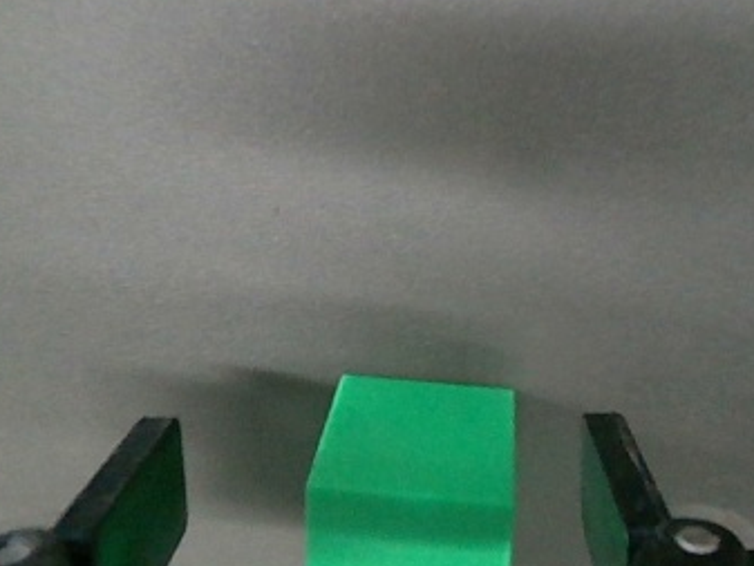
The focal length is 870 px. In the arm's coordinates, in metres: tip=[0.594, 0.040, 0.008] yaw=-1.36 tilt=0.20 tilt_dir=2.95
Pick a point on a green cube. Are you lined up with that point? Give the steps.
Green cube: at (415, 468)
Spot straight below the gripper: (384, 487)
Gap right in the image ≈ 0.008 m
Gap up in the image ≈ 0.013 m
Image right, in the arm's axes = (cos(yaw), sin(yaw)) = (cos(-1.36), sin(-1.36)) = (0.209, -0.978)
Image up, in the arm's axes = (-sin(yaw), cos(yaw)) = (0.978, 0.209)
Move = gap right × image right + gap up × image up = 0.008 × (0.209, -0.978) + 0.013 × (0.978, 0.209) = (0.014, -0.005) m
Target = tip + move = (0.594, 0.040) + (0.014, -0.005) = (0.608, 0.035) m
Length of the move = √(0.014² + (-0.005)²) = 0.015 m
Lined up (within 0.02 m)? 0.015 < 0.02, so yes
